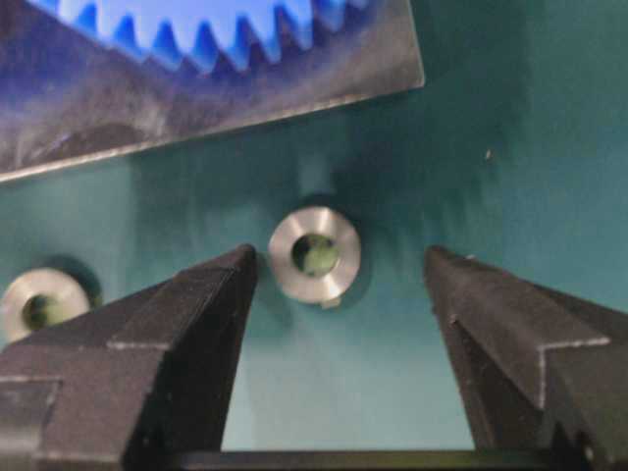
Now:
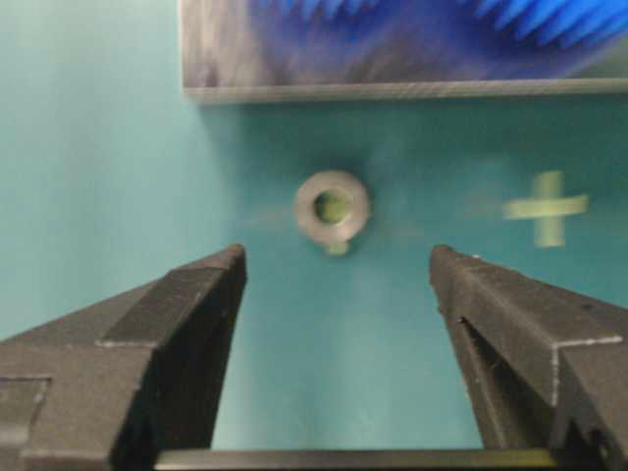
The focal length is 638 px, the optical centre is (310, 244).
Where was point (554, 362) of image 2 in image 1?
on the gripper
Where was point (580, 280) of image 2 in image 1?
[375, 337]
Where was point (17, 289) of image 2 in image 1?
out of view
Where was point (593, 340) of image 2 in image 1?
on the gripper
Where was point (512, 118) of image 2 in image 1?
[252, 156]
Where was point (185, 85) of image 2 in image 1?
out of view
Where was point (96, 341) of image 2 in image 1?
on the gripper
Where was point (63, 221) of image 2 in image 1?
out of view
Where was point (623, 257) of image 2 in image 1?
[422, 300]
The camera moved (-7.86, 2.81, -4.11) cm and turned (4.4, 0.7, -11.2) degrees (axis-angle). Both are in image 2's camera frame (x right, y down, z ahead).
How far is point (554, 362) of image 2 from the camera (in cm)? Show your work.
In image 1: it moves with the camera, so can't triangulate
Depth ≈ 9.1 cm
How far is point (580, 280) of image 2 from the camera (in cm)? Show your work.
In image 1: (375, 337)
Lens distortion: small
Corrected for the turn = (375, 337) rotated by (-4.4, -0.7, 11.2) degrees = (344, 398)
Disparity in x = 344 - 580 = -236 px
Pixels from centre = 344 - 310 = 34 px
Depth = (focal length × move right - pixels from centre × move ahead) / disparity = (638 × (-7.86) - 34 × (-4.11)) / (-236) = (-5014.68 - (-139.74)) / (-236) = -4874.94 / (-236) = 20.7 cm
